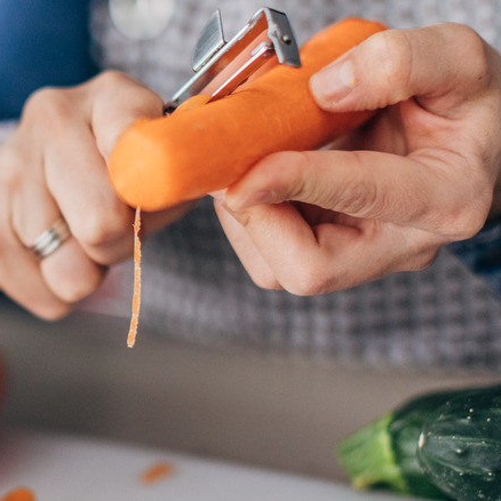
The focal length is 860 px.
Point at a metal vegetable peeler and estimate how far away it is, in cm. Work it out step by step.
Pixel: (237, 55)
Endpoints: (164, 106), (288, 24)
Size in the image = √((288 − 164)² + (106 − 24)²) = 149 px
Actual size ≈ 5.0 cm
Distance = focal length × actual size ÷ size in the image = 860 × 5.0 ÷ 149 = 28.9 cm
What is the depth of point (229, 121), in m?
0.267
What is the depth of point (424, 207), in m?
0.278
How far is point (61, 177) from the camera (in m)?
0.327
